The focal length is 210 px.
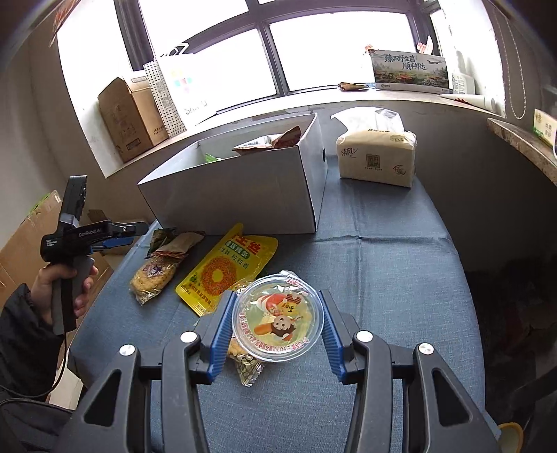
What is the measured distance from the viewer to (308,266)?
9.57 inches

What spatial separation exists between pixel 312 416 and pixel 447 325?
0.475 feet

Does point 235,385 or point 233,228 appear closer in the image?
point 235,385

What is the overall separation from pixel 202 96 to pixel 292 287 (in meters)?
1.134

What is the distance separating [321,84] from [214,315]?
1.079 meters

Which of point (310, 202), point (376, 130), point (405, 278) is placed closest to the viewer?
point (405, 278)

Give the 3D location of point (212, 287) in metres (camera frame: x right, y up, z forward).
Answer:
(-0.074, -0.055, 0.245)

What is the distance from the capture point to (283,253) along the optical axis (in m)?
0.270

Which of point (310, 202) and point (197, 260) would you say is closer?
point (310, 202)

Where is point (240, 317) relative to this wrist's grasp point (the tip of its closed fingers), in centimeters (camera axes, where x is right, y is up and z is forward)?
(-1.9, -0.4, -2.2)

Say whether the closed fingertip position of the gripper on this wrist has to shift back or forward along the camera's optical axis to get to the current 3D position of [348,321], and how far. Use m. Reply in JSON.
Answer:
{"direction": "back", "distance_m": 0.044}

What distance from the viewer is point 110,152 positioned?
2.405 ft

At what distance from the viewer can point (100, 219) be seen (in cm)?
99.2

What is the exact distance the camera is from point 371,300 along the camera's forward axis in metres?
0.189

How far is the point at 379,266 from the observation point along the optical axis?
0.704 feet

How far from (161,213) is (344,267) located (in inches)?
12.28

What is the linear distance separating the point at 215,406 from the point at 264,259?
0.173 metres

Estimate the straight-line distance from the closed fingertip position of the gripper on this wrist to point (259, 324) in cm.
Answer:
2.7

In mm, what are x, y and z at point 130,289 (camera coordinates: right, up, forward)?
(-245, -82, 297)

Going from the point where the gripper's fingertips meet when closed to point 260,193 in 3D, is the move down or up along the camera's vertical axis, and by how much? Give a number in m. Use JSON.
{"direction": "up", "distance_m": 0.095}

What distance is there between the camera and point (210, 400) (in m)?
0.151

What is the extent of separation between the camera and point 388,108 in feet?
1.170

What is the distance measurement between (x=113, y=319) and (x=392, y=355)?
14.35 inches

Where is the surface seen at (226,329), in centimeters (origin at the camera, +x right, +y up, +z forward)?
(-2.2, -4.0, 9.0)

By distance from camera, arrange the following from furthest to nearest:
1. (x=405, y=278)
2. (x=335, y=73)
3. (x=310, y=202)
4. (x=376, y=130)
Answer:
(x=335, y=73), (x=376, y=130), (x=310, y=202), (x=405, y=278)

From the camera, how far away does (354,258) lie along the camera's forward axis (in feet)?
0.763
